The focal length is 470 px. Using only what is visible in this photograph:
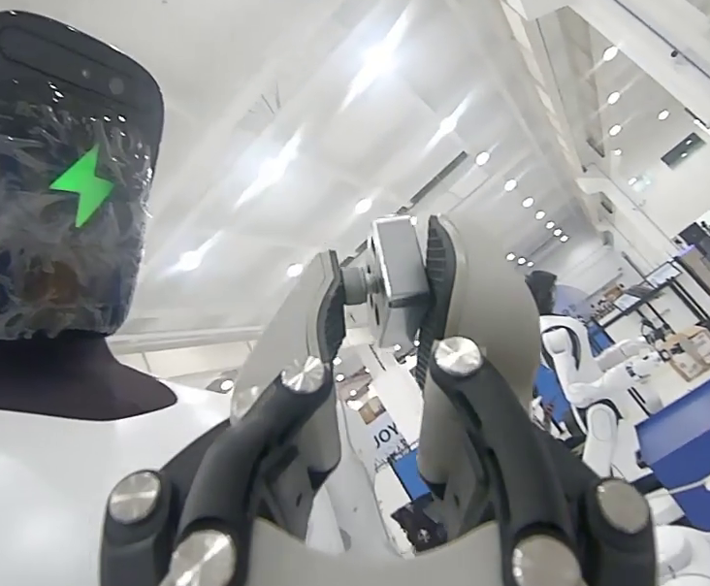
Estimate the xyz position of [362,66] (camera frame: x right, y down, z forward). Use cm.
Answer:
(10.5, -205.1, 404.5)

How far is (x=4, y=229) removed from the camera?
286 mm

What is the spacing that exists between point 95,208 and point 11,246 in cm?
5.9

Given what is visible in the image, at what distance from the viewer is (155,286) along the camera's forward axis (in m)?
4.662

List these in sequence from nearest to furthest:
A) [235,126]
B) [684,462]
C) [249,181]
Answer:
1. [684,462]
2. [235,126]
3. [249,181]

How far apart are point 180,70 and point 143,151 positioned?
134.90 inches

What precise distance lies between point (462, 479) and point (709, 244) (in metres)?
7.505

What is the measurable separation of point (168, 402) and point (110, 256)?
11.3cm

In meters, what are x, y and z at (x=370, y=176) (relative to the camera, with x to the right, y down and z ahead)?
(0.229, -1.335, 5.239)

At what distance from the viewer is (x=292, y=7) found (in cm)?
330.8

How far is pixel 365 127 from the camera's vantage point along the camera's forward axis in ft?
15.161

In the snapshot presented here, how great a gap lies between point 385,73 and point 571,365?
3.213 meters

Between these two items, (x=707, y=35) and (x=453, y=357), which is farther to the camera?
(x=707, y=35)

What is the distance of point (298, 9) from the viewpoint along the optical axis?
3.342 m

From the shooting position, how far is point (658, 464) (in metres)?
1.279

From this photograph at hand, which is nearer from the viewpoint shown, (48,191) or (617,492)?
(617,492)

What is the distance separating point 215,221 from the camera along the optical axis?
4.473 metres

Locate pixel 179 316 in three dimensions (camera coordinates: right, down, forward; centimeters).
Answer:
(-190.6, 26.9, 521.6)

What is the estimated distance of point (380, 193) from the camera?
5.512m

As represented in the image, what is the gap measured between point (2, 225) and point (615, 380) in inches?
96.34

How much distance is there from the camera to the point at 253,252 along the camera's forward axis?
5097 mm

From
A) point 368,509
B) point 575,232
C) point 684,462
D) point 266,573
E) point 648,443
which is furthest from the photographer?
point 575,232
